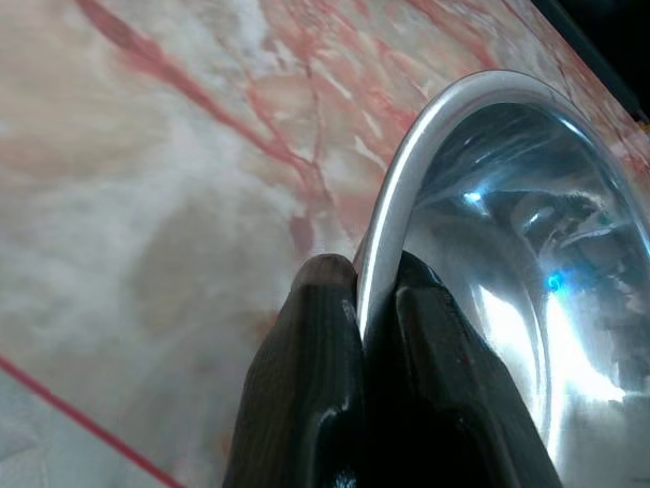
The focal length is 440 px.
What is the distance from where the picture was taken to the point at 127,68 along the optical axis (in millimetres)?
202

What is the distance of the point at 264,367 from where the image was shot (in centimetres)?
6.4

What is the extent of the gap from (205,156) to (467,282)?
13.0 centimetres

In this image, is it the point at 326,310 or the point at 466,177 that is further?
the point at 466,177

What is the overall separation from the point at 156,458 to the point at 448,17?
1.648 ft

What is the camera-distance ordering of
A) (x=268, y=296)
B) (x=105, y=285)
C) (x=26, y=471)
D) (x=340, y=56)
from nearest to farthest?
1. (x=26, y=471)
2. (x=105, y=285)
3. (x=268, y=296)
4. (x=340, y=56)

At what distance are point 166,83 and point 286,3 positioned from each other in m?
0.136

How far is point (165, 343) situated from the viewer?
15.5 centimetres

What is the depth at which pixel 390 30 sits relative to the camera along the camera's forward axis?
1.231 feet

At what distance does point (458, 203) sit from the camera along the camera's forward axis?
0.153 m

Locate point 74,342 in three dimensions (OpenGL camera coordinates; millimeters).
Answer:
(-80, -32, -139)

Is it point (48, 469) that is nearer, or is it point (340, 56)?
point (48, 469)

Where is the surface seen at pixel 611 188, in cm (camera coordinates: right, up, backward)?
(10.6, 2.1, -15.8)

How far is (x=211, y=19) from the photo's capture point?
0.250m

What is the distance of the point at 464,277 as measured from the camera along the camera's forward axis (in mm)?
161

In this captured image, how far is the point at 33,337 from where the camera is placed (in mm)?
134

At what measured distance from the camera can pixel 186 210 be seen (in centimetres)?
18.5

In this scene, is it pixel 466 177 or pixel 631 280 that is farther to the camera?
pixel 631 280

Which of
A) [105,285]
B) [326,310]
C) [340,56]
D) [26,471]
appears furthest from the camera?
[340,56]

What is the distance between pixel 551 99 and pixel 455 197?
0.042 meters

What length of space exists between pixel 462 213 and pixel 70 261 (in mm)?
139

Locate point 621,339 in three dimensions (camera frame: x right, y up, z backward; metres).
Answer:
(0.120, -0.039, -0.174)

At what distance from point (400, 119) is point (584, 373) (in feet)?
0.679
